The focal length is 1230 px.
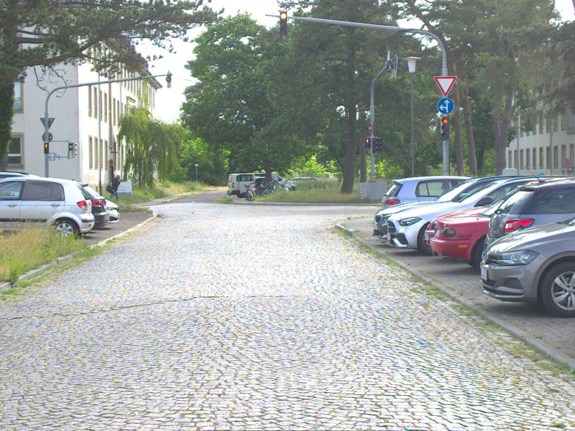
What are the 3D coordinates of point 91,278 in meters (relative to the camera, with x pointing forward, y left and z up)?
(18.68, 2.98, -0.95)

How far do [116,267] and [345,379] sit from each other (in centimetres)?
1209

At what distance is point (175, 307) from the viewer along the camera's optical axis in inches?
552

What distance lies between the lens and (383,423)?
7546mm

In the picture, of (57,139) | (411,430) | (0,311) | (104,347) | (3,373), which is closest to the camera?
(411,430)

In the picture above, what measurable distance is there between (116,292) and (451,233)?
19.3 feet

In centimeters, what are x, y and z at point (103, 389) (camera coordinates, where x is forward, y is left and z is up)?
(864, 129, -121)

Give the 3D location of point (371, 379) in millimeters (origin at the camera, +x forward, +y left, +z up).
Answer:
(9163, -624, -1215)

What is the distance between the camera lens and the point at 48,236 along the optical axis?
975 inches

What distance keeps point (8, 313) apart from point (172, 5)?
33.0 metres

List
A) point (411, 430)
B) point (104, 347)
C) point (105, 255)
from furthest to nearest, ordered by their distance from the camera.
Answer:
point (105, 255) → point (104, 347) → point (411, 430)

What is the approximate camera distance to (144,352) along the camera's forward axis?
10.6 m

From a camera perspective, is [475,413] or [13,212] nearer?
[475,413]

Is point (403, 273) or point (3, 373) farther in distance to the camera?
point (403, 273)

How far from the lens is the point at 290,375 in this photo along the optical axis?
366 inches

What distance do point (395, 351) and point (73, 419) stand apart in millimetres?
3864

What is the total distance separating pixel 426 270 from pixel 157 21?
28432mm

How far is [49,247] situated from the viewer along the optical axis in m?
22.0

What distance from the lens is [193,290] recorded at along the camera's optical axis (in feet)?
53.4

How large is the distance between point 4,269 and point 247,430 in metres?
11.7

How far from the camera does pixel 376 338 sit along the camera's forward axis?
11.6 meters

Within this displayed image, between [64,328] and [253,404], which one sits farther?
[64,328]

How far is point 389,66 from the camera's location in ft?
215
